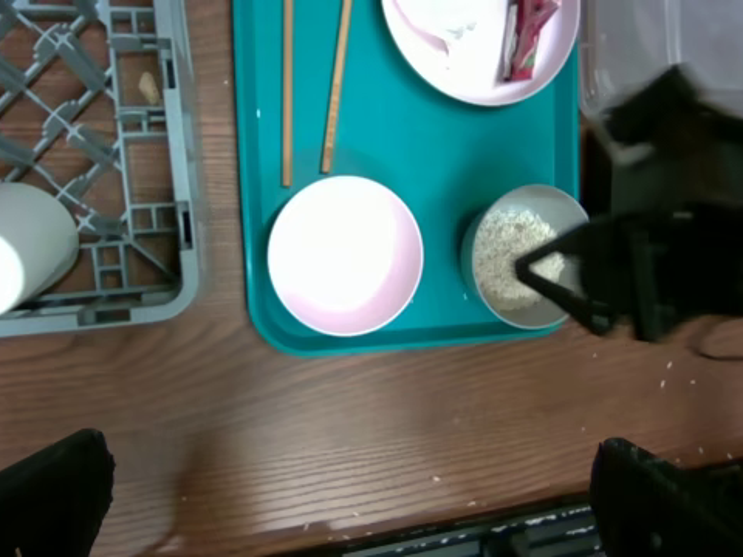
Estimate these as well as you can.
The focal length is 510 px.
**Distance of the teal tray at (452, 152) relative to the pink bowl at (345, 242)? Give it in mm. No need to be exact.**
130

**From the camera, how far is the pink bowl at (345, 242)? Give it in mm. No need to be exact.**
406

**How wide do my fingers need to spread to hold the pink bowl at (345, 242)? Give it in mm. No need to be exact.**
118

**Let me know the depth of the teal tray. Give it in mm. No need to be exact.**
443

